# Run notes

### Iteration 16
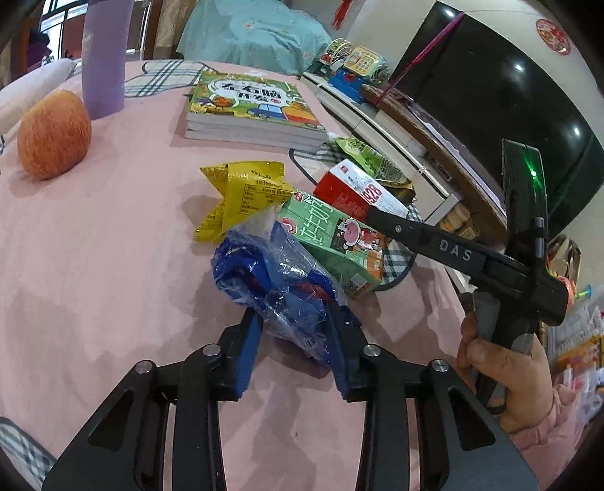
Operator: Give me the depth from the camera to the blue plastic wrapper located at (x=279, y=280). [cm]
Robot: 11 cm
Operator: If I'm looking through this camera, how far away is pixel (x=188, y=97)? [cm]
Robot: 26 cm
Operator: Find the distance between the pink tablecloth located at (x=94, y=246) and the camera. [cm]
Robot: 12 cm

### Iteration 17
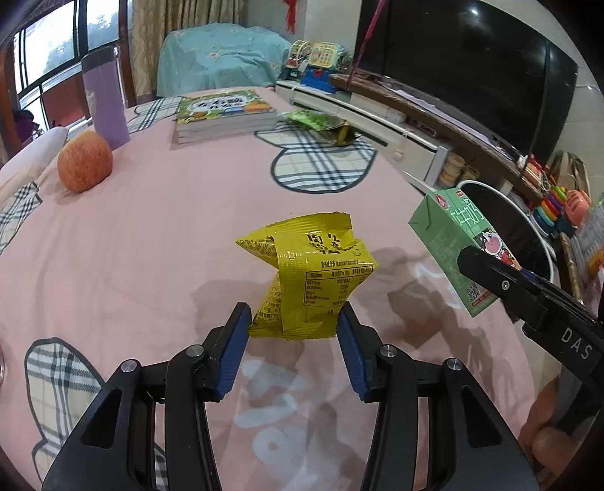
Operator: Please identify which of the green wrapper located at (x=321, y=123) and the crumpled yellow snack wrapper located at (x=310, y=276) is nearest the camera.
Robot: the crumpled yellow snack wrapper

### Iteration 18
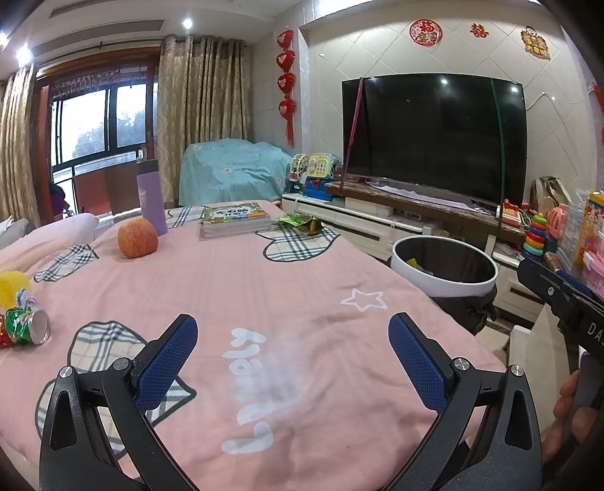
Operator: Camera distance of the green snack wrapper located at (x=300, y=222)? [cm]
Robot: 53 cm
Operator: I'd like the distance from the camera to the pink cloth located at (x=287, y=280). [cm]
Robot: 34 cm
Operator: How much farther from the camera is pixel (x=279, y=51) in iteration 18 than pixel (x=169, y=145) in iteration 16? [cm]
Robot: 161 cm
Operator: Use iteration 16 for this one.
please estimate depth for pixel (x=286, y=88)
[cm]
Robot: 31 cm
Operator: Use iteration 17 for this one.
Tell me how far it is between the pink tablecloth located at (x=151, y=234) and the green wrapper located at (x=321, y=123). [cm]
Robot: 28 cm
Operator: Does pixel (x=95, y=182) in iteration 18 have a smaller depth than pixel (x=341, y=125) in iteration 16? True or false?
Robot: false
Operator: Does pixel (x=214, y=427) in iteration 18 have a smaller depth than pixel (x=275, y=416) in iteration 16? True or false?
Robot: false
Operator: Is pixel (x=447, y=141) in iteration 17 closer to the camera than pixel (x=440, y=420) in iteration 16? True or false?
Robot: false
